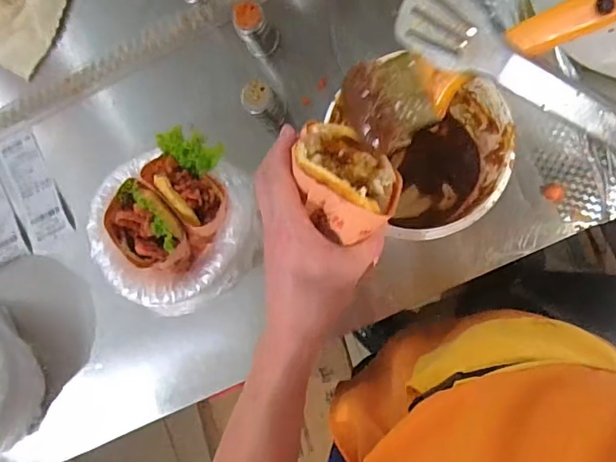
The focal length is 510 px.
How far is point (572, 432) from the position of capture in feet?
0.877

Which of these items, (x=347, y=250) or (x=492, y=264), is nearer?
(x=347, y=250)

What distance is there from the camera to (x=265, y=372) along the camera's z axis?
393mm

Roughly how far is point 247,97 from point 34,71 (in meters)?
0.331

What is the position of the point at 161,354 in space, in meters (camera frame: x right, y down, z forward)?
(-0.194, 0.164, 0.693)

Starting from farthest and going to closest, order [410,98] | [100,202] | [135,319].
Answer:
[135,319], [100,202], [410,98]

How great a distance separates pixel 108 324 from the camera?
27.67 inches

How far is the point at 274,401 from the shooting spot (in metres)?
0.384

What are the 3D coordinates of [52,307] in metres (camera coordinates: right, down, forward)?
(-0.340, 0.103, 0.708)

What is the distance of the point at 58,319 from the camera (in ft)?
2.317

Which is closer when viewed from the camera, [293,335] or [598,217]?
[293,335]

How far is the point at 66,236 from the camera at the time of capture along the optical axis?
27.93 inches

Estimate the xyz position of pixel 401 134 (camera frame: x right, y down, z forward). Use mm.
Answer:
(63, -66, 338)

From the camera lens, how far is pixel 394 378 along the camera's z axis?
1.848ft

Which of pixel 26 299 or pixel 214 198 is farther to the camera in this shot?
pixel 26 299

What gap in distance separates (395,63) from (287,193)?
0.130 meters

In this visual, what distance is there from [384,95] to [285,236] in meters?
0.132

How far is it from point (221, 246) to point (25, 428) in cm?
37.8

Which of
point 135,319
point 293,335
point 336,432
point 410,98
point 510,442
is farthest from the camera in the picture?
point 135,319

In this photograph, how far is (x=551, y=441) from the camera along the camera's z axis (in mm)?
268

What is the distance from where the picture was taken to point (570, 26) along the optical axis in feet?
0.847

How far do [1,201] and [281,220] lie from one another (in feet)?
1.715

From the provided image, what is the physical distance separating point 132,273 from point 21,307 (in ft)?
0.742
